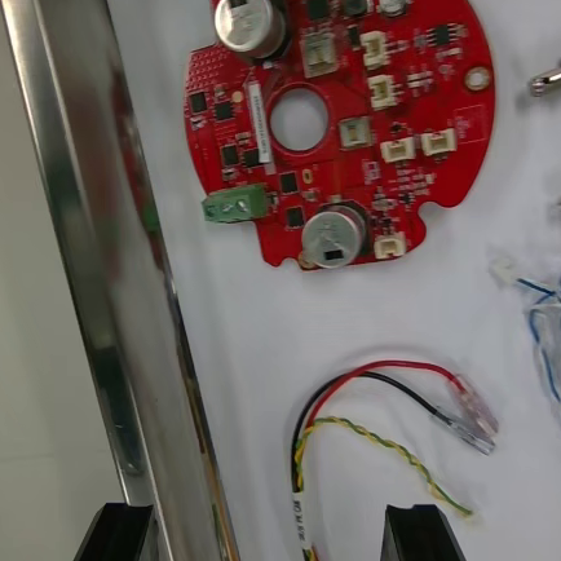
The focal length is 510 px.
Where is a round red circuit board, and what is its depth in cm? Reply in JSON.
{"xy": [335, 98], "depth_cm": 14.5}
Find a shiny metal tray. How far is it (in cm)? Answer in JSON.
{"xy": [62, 184], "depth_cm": 14.0}
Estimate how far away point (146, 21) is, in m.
0.155
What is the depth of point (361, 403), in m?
0.173
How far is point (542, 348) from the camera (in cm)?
16.1
